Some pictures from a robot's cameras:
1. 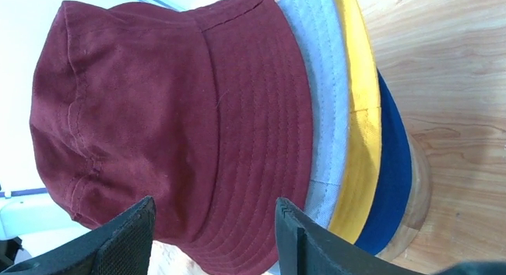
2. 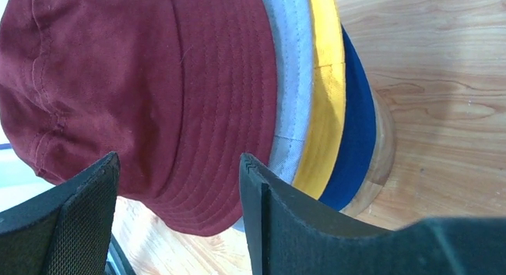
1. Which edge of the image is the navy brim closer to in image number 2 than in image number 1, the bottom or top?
top
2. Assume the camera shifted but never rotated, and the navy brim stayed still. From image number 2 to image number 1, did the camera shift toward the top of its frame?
yes
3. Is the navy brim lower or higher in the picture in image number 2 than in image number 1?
higher
